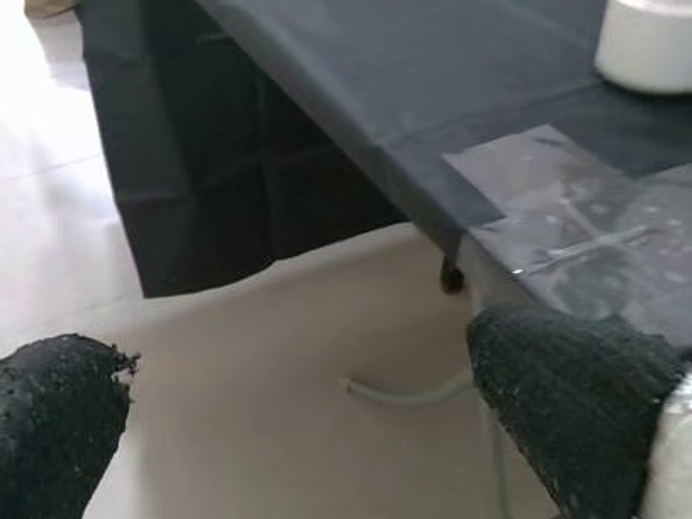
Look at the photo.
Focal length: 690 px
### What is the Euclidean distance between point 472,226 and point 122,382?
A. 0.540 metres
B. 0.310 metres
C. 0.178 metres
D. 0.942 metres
C. 0.178 metres

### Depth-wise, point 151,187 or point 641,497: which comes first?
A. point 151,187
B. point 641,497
B. point 641,497

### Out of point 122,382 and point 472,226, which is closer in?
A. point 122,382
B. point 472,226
A. point 122,382

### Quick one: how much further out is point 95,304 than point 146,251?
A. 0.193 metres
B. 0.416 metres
A. 0.193 metres

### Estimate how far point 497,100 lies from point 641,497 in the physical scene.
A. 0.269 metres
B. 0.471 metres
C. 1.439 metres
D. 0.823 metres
A. 0.269 metres

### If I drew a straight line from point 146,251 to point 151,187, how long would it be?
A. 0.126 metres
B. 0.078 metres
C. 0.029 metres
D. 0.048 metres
A. 0.126 metres

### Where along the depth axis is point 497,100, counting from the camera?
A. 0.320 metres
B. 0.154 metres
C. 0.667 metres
A. 0.320 metres

